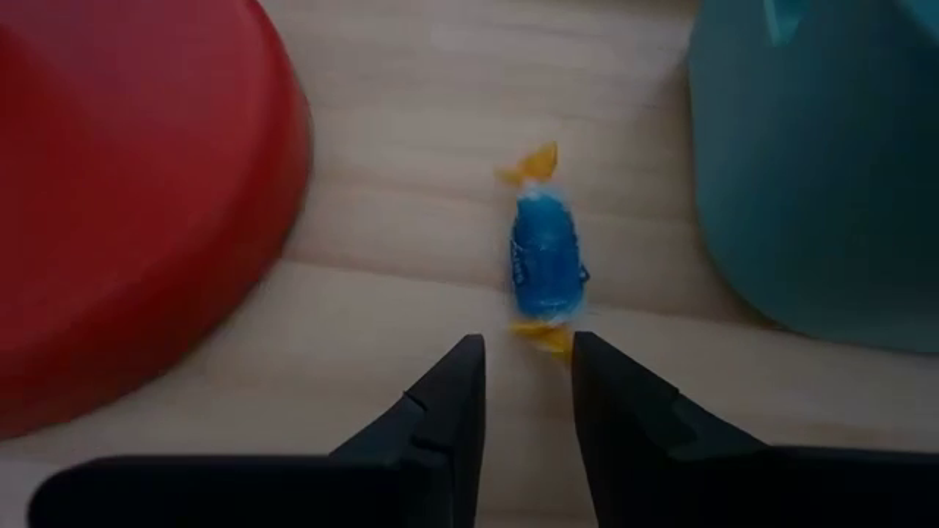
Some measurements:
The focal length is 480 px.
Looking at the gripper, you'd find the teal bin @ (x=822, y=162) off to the right in this shot.
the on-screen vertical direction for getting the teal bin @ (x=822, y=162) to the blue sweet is down
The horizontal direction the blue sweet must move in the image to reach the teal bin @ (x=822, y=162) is right.
